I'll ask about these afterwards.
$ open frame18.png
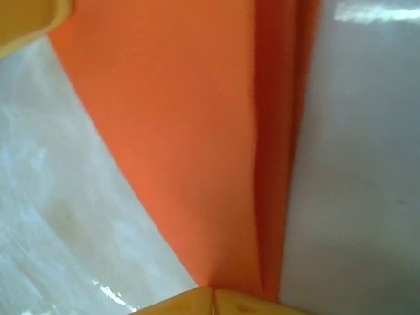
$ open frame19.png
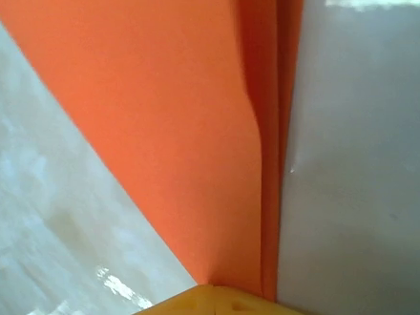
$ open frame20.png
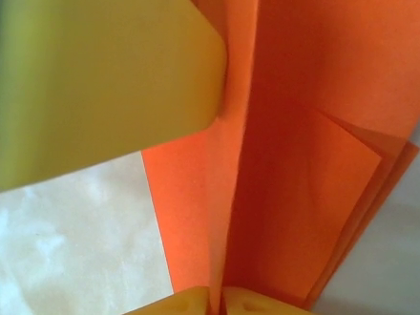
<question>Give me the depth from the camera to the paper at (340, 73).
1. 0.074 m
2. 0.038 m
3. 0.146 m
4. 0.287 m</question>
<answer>1</answer>
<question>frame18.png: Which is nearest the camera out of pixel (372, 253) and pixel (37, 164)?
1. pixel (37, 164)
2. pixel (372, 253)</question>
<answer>2</answer>
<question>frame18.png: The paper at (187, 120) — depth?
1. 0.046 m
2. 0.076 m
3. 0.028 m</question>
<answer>2</answer>
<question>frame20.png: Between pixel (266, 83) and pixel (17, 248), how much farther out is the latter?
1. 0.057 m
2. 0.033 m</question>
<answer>1</answer>
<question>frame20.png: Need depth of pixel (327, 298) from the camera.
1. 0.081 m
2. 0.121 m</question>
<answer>1</answer>
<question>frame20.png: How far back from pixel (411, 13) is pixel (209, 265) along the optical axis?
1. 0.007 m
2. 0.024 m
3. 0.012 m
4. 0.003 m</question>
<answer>2</answer>
